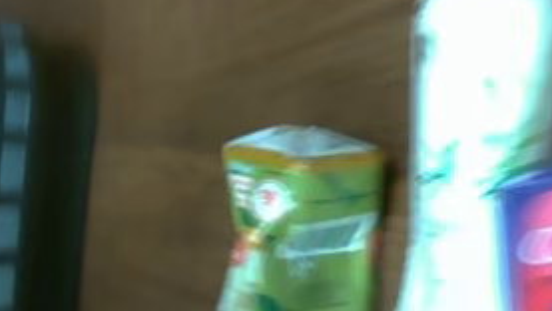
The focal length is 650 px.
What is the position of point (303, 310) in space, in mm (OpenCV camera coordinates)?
(11, 57, 236)

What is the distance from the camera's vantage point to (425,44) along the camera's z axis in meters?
0.198

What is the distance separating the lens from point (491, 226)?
182 mm

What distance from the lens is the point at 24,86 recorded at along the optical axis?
42.8 cm

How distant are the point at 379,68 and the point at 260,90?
2.97 inches

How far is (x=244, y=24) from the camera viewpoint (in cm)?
33.7

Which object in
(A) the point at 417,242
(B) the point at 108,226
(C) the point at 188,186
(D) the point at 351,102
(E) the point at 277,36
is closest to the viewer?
(A) the point at 417,242

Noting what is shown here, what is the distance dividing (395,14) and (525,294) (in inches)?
5.67

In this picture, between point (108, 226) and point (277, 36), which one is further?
point (108, 226)

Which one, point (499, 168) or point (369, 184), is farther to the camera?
point (369, 184)

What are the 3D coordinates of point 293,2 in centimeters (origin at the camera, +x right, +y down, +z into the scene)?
(1.0, -7.0, 31.0)

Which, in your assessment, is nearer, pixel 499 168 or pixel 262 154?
pixel 499 168

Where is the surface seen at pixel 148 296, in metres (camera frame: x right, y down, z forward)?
(-0.073, 0.082, 0.386)

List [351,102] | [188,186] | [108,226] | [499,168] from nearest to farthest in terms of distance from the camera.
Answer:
[499,168], [351,102], [188,186], [108,226]

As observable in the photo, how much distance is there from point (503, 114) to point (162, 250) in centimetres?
24.3

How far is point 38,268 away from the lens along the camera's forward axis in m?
0.450

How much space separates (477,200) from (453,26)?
52mm

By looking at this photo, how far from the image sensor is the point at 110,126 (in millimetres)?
431

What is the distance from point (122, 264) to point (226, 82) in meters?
0.141

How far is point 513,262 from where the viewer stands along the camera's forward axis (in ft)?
0.514

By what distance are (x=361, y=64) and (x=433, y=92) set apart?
0.084 m

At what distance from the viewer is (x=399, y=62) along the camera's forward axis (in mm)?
260

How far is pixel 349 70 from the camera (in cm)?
28.0
